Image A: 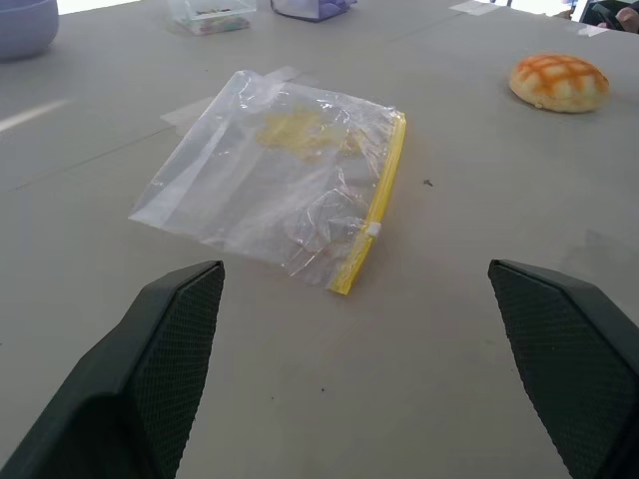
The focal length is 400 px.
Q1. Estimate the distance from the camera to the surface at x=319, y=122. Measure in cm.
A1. 34.4

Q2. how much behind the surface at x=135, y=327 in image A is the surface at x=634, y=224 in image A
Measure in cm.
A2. 20.8

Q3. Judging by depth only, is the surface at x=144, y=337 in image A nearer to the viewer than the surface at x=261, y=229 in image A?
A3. yep

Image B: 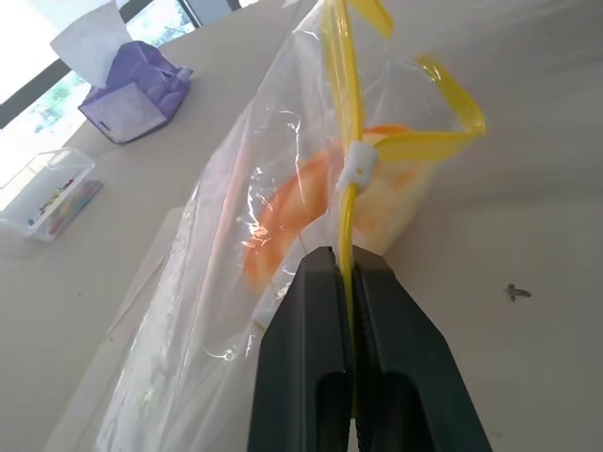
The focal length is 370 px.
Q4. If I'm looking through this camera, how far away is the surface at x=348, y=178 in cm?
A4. 7.9

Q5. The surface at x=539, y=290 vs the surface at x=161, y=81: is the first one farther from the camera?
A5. nope

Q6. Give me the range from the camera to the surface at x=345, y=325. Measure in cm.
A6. 6.7

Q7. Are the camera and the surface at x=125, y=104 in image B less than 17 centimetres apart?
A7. nope

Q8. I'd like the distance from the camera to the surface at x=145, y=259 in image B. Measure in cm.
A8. 27.8

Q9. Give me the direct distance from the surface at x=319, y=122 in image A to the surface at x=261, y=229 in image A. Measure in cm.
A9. 14.0

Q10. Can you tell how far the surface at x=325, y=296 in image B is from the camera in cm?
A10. 7.1

